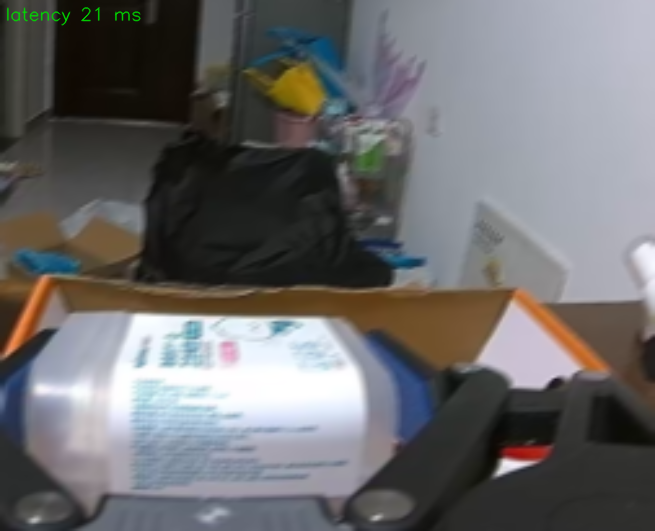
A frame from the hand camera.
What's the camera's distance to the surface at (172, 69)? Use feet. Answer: 14.0 feet
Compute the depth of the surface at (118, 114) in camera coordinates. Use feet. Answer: 14.1 feet
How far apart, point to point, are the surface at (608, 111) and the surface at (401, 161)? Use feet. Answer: 3.3 feet
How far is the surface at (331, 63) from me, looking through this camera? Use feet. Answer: 7.7 feet
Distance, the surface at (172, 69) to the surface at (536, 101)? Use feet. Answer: 12.0 feet
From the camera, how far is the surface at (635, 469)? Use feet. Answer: 0.2 feet
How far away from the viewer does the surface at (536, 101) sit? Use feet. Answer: 4.0 feet
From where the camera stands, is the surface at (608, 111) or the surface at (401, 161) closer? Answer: the surface at (608, 111)
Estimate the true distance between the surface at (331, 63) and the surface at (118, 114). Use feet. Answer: 8.5 feet
